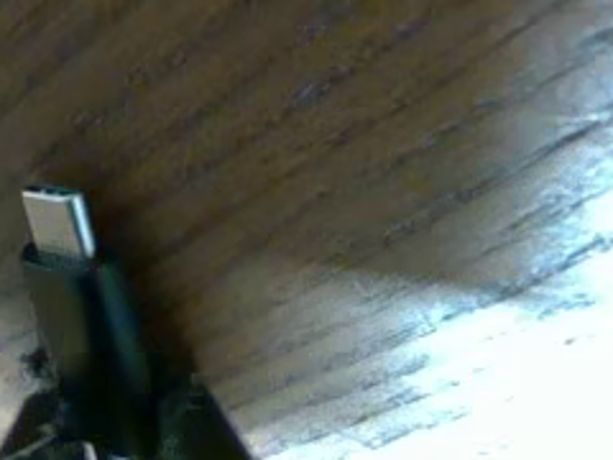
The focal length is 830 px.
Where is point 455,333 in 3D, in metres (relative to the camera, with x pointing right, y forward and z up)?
(0.014, 0.089, -0.010)

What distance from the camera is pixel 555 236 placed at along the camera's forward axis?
0.083 m

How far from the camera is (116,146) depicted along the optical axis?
0.079 metres

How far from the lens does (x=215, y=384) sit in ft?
0.310

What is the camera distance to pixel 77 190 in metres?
0.082

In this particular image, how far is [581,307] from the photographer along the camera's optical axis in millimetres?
87

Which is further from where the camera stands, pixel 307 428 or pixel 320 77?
pixel 307 428

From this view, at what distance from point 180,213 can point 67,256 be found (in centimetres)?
1.2

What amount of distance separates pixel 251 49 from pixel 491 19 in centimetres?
2.0

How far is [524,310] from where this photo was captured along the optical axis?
0.088 meters

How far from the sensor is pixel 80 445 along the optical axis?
3.55 inches

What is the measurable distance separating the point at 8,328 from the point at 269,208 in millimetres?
34

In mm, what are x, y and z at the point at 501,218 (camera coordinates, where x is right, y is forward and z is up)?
(17, 82, 1)

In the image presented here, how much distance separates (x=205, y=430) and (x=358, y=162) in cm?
3.0

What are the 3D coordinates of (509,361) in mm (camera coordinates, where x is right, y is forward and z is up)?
(19, 91, -13)

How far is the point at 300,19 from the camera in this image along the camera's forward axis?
7.3cm

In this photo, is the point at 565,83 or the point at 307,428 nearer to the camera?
the point at 565,83

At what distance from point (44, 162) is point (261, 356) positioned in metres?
0.031

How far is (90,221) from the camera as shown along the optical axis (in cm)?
8.1

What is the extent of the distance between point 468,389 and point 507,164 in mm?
26
